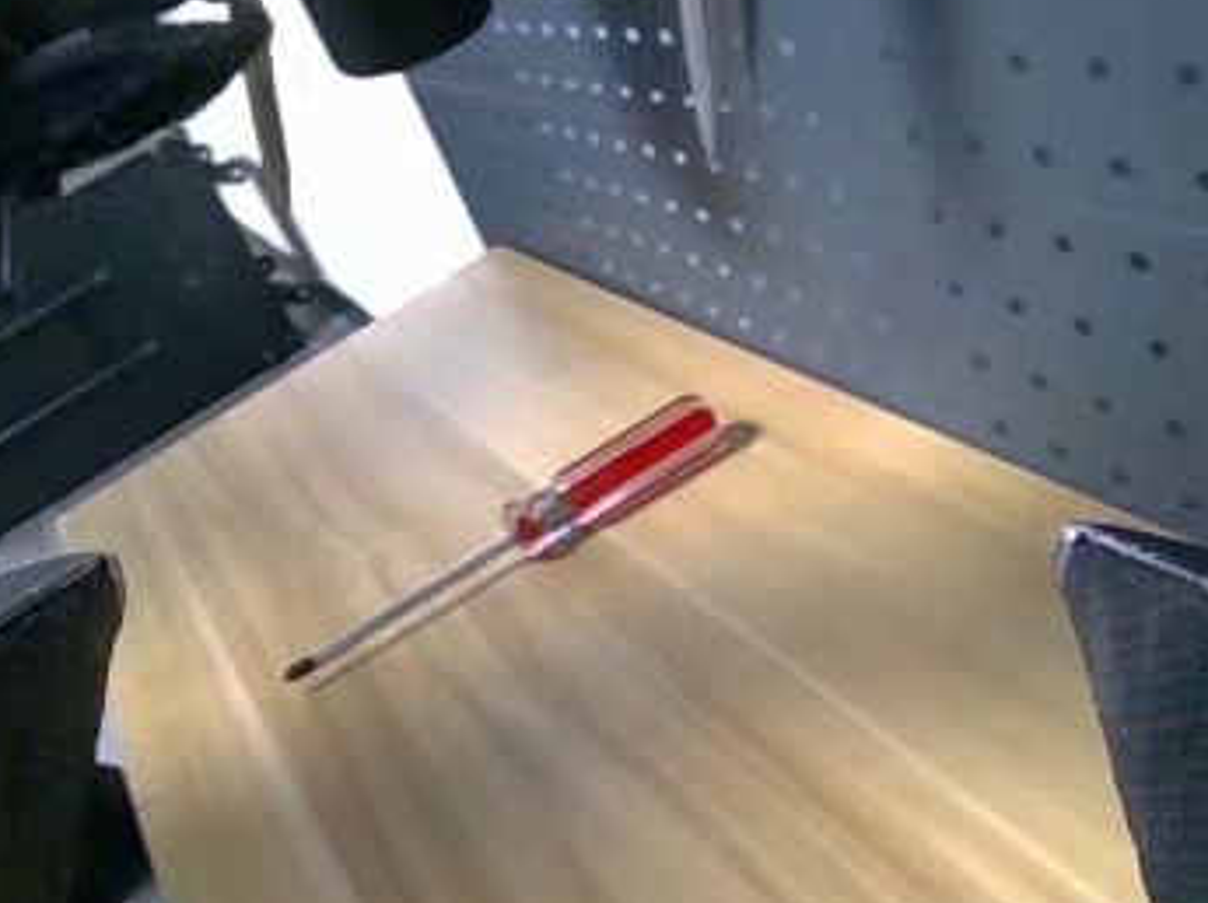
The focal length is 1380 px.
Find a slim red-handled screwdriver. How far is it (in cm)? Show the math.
Location: (600, 488)
Opposite edges: (291, 680), (717, 416)
Apparent size = sqrt((717 - 291)^2 + (680 - 416)^2) = 501 px
Actual size: about 18.1 cm
Depth = focal length * actual size / apparent size = 1380 * 18.1 / 501 = 49.9 cm
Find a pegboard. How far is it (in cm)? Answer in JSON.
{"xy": [1167, 138], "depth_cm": 29.6}
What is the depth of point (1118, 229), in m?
0.32
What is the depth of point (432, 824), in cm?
39.4
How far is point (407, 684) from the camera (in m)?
0.46
